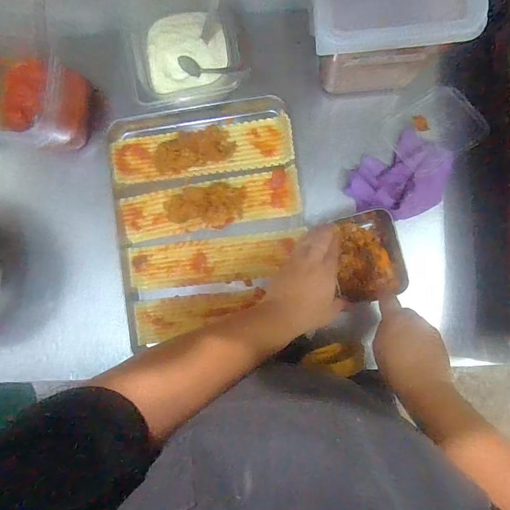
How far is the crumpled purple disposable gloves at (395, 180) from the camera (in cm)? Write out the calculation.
Edges: (357, 210), (446, 149)
Real span across the view ≈ 16.7 cm
Span in pixels = sqrt((446 - 357)^2 + (210 - 149)^2) = 108 px
Focal length ≈ 360 px
Depth = focal length * real span / span in pixels = 360 * 16.7 / 108 = 55.7 cm
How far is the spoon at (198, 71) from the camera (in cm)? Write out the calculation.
Edges: (177, 62), (248, 74)
Real span across the view ≈ 10.8 cm
Span in pixels = sqrt((248 - 177)^2 + (74 - 62)^2) = 72 px
Depth = focal length * real span / span in pixels = 360 * 10.8 / 72 = 54.0 cm
